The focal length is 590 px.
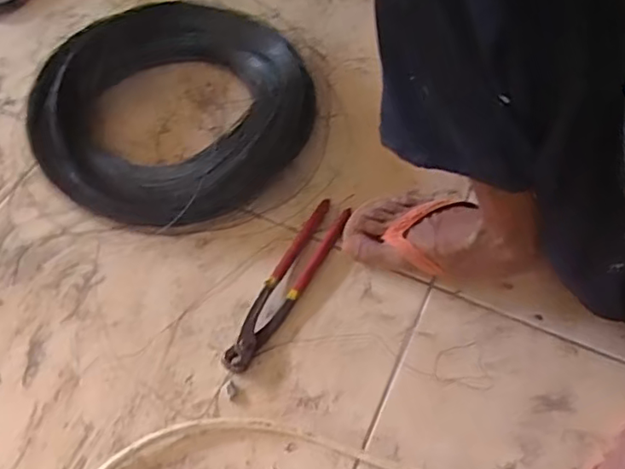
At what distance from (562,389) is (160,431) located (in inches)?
15.21

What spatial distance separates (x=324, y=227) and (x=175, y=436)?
0.270 m

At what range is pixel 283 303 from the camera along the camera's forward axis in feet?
2.038

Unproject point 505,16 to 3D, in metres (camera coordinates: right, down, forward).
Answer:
(0.101, -0.114, 0.313)

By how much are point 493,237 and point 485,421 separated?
176 millimetres

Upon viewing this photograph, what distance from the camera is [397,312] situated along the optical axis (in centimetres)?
62.0

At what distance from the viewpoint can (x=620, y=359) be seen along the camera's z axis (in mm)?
582

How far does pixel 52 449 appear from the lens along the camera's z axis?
1.796 ft

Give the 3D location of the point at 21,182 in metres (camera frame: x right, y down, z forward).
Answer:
(-0.344, -0.062, 0.695)

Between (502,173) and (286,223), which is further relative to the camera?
(286,223)

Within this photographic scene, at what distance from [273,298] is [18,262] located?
0.937 feet

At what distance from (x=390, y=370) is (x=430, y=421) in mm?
60

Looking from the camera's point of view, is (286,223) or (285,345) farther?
(286,223)

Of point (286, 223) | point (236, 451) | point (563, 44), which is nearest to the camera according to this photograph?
point (563, 44)

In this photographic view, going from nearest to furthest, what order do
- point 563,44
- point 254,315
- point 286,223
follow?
1. point 563,44
2. point 254,315
3. point 286,223

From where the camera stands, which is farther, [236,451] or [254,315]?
[254,315]

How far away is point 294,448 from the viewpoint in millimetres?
551

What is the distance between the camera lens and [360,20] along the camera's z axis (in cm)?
87.4

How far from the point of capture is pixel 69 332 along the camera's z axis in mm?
607

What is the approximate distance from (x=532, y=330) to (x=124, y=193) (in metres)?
0.452

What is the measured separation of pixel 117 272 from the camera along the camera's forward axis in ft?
2.115

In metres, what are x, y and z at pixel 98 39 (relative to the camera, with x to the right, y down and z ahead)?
(-0.267, -0.243, 0.737)

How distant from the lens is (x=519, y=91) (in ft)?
1.141
